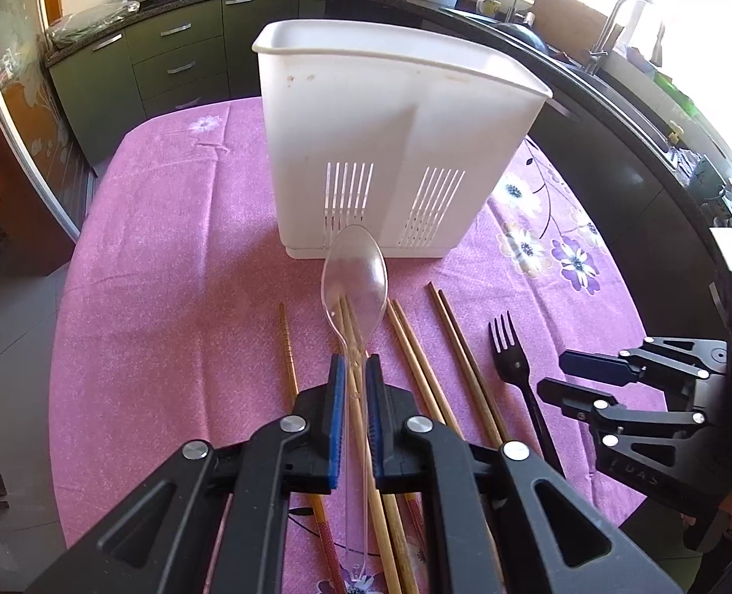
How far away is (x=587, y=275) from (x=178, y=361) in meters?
0.382

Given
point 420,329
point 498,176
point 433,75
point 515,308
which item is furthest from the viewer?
point 515,308

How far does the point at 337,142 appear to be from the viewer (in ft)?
0.441

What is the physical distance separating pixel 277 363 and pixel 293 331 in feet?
0.079

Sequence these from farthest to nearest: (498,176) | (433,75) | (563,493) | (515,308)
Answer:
1. (515,308)
2. (498,176)
3. (433,75)
4. (563,493)

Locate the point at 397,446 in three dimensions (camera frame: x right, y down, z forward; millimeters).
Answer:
(8, 39, 74)

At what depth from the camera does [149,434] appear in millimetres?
153

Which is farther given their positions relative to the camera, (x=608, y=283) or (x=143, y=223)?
(x=608, y=283)

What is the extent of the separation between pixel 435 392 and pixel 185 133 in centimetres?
38.3

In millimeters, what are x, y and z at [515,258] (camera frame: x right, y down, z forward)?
(139, -35, 264)

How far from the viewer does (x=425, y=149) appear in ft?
0.468

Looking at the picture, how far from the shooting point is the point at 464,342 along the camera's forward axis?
0.214 m

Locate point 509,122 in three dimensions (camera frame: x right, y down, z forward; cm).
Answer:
(7.3, -8.7, 12.6)

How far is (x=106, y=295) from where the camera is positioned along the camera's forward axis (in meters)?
0.189

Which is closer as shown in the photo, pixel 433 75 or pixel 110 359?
pixel 433 75

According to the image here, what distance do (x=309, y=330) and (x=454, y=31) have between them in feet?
2.951

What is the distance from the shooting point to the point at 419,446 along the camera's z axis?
0.073m

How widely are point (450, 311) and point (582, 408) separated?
4.67 inches

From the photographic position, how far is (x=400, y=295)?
0.745 feet

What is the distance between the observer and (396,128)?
12.9cm

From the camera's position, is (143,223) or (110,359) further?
(143,223)

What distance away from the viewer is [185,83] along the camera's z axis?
3.549 ft
